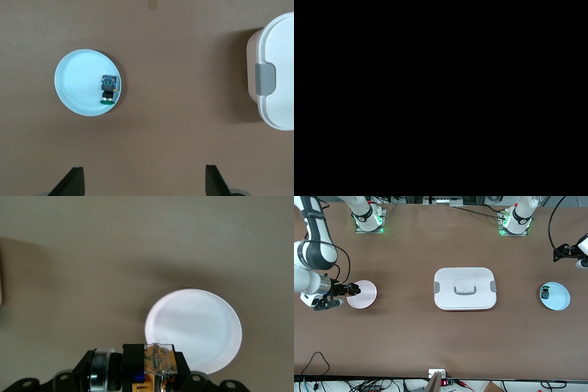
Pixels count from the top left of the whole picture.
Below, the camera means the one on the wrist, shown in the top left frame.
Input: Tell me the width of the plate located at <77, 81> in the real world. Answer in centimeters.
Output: ~18.7cm
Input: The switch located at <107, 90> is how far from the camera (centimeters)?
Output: ~54.6cm
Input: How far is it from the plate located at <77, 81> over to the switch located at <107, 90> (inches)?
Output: ~4.1in
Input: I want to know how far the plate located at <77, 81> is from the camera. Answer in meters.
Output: ~0.580m
